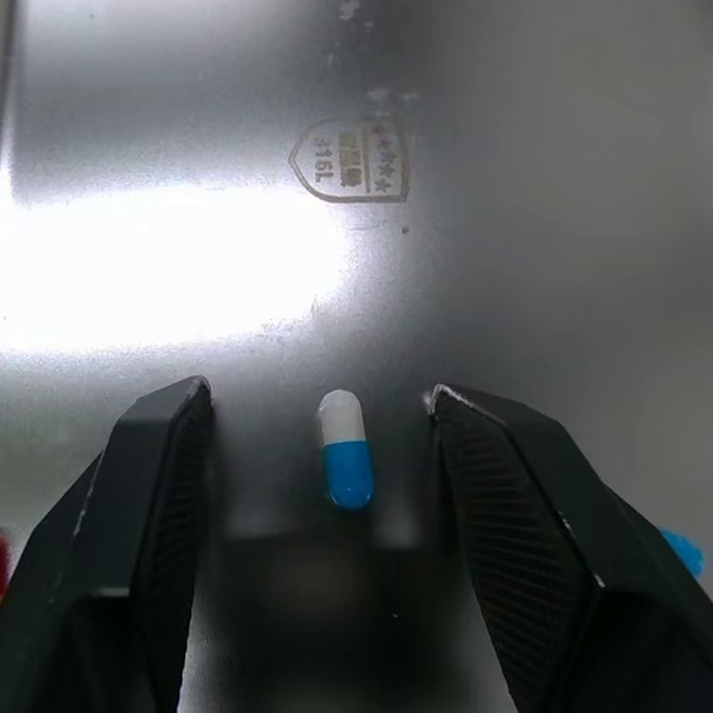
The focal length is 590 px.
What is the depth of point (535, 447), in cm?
7.1
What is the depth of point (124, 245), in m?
0.117
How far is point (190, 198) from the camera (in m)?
0.120
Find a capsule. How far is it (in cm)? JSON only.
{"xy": [340, 410], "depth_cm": 10.8}
